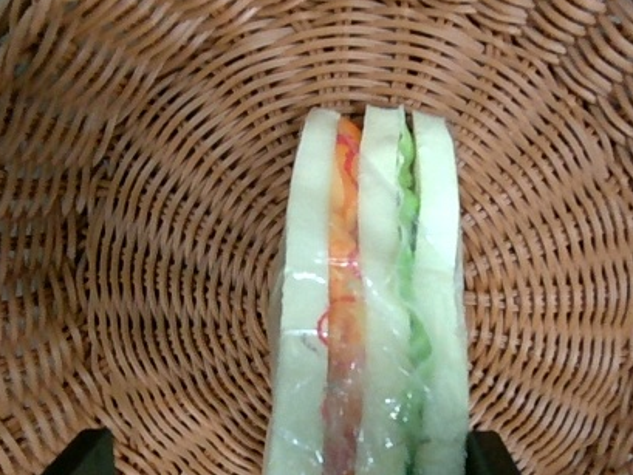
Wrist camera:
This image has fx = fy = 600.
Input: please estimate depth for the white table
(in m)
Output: I'd need a view that shows the white table, and this one doesn't.
